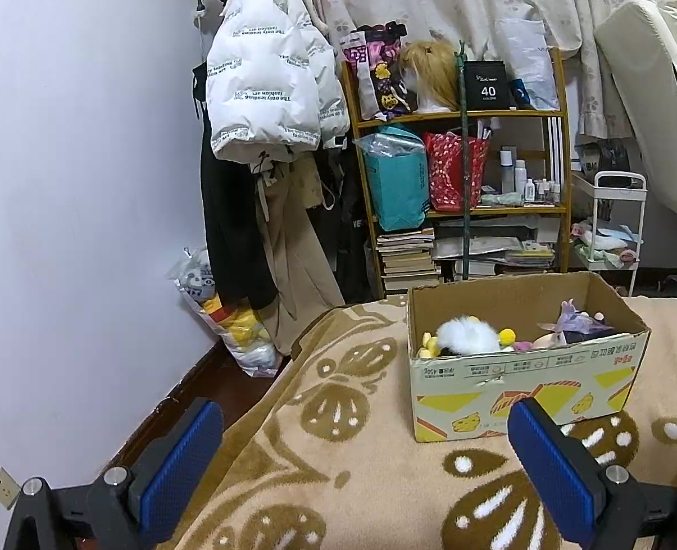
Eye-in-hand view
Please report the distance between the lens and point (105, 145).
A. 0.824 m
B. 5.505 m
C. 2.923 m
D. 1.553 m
A
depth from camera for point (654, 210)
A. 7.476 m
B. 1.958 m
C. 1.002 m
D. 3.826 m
C
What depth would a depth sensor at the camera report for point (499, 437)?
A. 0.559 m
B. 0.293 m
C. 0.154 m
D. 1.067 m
B
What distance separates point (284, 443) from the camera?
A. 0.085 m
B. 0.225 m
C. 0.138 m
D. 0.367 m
D
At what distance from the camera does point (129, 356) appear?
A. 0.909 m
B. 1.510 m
A
